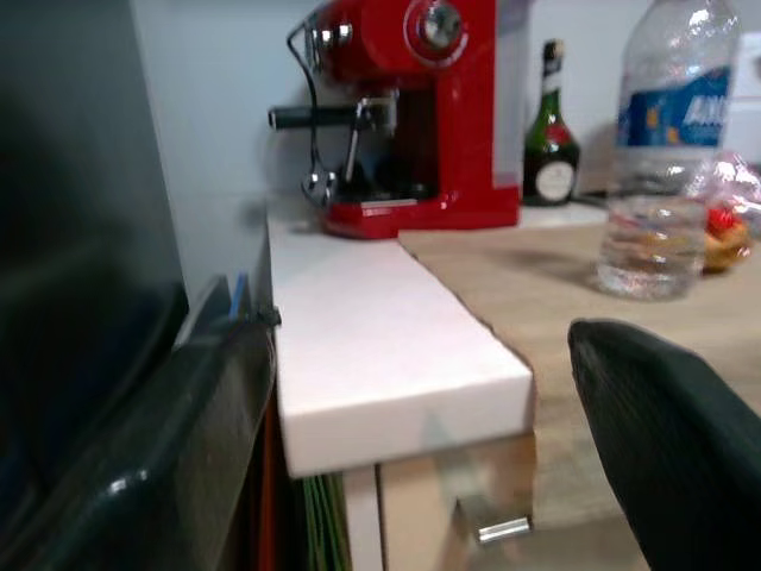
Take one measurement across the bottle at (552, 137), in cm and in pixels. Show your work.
Real size: about 22.6 cm
Opposite edges: (549, 205), (557, 41)
Size in pixels = sqrt((557 - 549)^2 + (205 - 41)^2) = 164 px
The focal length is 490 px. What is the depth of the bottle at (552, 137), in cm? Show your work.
Depth = focal length * real size / size in pixels = 490 * 22.6 / 164 = 67.5 cm
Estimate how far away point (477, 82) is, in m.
0.54
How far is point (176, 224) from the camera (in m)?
0.69
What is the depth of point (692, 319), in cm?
28.9
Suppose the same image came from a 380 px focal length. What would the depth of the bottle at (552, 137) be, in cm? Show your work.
Depth = focal length * real size / size in pixels = 380 * 22.6 / 164 = 52.4 cm
